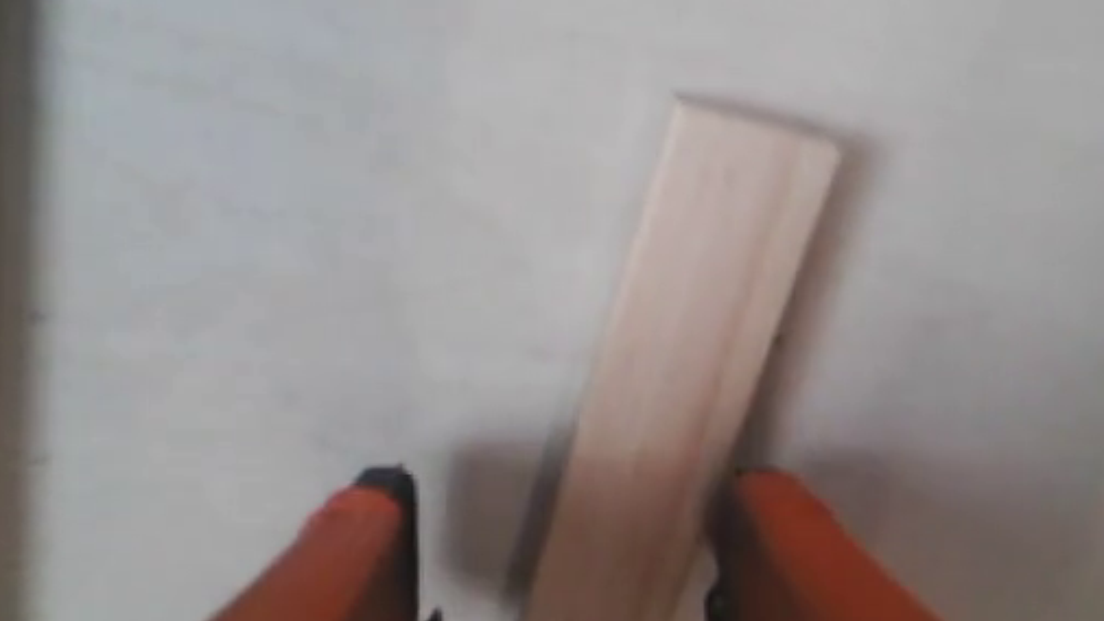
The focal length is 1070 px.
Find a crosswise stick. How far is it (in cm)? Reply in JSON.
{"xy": [740, 191], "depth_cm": 11.8}
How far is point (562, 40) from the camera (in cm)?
11.6
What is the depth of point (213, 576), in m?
0.137
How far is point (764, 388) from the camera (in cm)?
12.9
